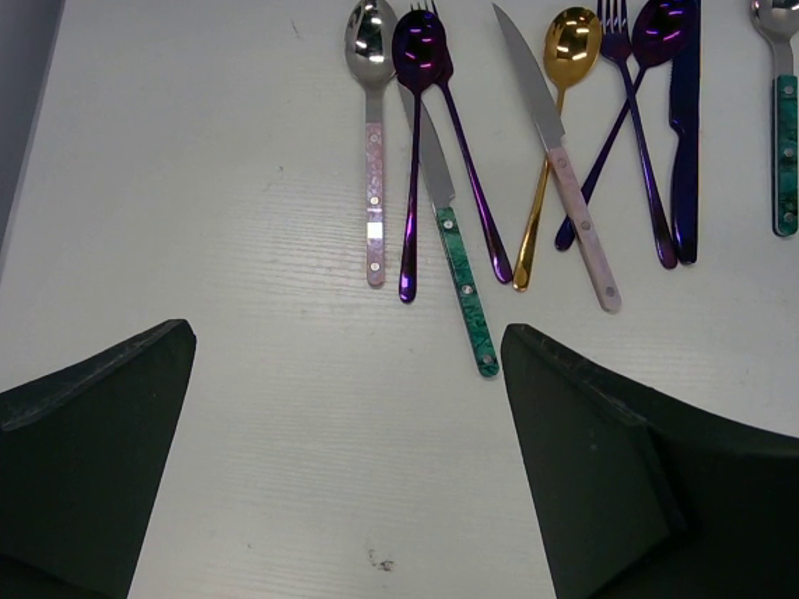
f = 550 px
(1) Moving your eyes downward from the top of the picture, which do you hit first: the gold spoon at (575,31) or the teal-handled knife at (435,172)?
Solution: The gold spoon.
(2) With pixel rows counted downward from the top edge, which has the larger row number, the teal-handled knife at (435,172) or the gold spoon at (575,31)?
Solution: The teal-handled knife.
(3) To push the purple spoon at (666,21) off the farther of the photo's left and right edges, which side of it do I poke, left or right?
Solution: Right.
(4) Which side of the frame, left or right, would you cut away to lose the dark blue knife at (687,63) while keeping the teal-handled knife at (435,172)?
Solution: Right.
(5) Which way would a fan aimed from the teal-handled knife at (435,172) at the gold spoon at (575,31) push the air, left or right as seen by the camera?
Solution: Right.
